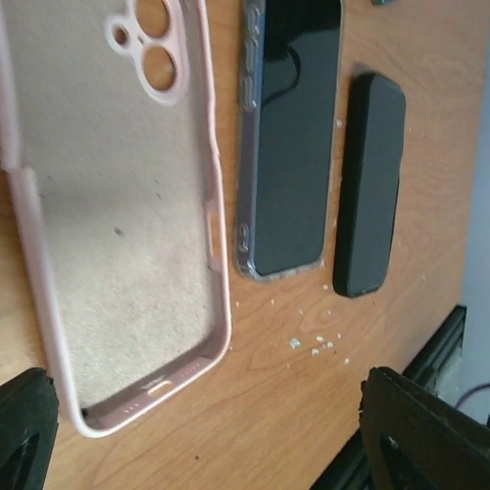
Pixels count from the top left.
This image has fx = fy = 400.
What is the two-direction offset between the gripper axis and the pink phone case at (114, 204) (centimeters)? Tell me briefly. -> You'd move 3.2 centimeters to the left and 2.7 centimeters up.
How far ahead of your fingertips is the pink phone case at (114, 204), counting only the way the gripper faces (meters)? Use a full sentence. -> To be level with the pink phone case at (114, 204), the gripper must still advance 0.058 meters.
